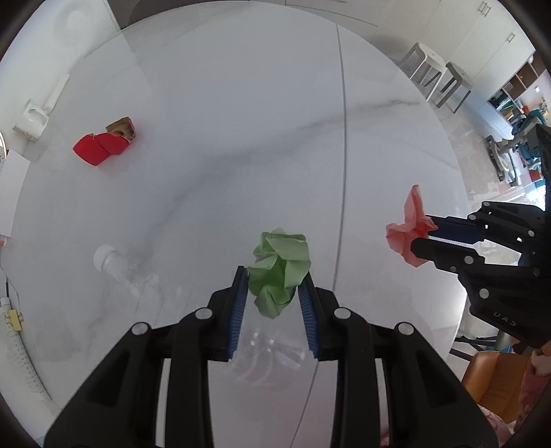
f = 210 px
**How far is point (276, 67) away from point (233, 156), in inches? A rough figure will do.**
about 7in

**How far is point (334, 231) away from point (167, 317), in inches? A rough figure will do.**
about 8in

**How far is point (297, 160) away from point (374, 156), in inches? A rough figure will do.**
about 4in

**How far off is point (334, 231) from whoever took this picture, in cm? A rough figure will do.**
about 22cm

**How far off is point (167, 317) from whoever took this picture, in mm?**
about 195mm

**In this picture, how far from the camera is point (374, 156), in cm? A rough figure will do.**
about 24cm

